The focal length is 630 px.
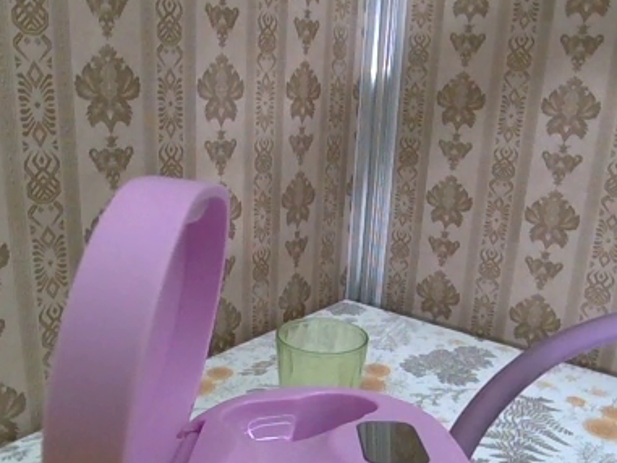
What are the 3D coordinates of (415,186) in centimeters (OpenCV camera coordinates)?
(15.2, -6.2, 90.4)

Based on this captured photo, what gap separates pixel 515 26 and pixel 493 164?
0.168 meters

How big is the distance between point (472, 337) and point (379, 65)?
15.32 inches

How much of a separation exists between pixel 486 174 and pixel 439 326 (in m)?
0.211

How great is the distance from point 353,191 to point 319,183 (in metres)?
0.086

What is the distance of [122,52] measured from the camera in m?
0.585

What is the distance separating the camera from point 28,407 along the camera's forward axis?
0.558 metres

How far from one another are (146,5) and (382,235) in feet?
1.578

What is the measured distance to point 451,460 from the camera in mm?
78

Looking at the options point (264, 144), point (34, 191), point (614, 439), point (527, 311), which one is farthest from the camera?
point (527, 311)

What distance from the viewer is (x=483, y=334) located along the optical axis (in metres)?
0.873

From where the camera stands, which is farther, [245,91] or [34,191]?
[245,91]

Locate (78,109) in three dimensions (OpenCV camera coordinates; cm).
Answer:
(-20.0, -10.6, 55.9)

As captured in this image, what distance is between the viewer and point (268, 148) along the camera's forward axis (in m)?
0.764

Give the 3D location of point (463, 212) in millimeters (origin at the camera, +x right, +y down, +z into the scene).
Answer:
(212, -24, 864)

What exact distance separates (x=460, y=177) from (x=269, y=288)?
299 millimetres

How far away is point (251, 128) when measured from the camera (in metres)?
0.737

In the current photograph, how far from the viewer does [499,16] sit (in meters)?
0.799

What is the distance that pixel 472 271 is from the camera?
0.869 meters

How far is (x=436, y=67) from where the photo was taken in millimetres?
858

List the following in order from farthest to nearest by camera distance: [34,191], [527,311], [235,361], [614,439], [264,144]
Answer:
[527,311], [264,144], [235,361], [614,439], [34,191]

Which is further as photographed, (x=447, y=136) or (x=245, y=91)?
(x=447, y=136)
